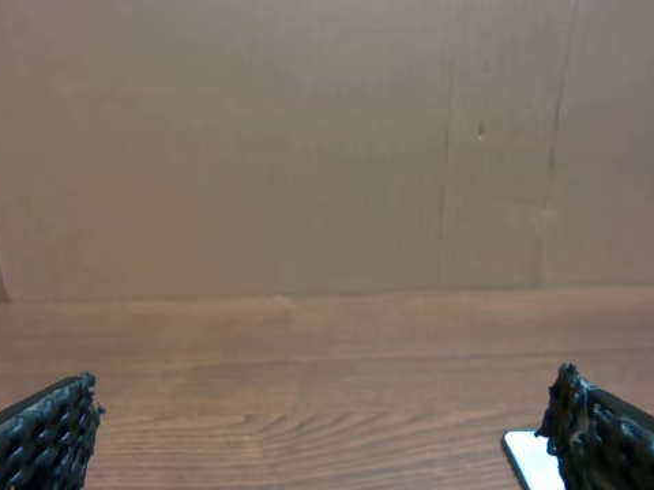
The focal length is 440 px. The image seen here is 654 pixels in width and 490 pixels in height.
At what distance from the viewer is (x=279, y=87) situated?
22.59 inches

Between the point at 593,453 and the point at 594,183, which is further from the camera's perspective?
the point at 594,183

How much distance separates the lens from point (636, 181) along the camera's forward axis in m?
0.62

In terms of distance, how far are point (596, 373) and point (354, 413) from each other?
0.26 m

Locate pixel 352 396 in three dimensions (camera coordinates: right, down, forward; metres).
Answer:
(0.025, 0.156, 0.455)

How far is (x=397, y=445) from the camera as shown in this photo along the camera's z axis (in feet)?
1.29

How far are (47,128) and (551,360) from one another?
703mm

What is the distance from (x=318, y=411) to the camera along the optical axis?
1.428 ft

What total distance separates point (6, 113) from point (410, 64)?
54.8 cm

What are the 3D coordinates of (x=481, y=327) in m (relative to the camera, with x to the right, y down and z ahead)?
(0.195, 0.104, 0.568)

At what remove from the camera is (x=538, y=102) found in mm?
584

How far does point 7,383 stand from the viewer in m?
0.49

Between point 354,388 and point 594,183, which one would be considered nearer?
point 354,388

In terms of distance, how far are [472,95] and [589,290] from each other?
32.5 centimetres

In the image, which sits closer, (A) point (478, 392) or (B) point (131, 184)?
(A) point (478, 392)

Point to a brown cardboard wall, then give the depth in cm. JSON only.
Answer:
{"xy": [278, 136], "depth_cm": 59.5}

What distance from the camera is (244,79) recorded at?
0.57m

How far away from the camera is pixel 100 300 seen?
26.55 inches
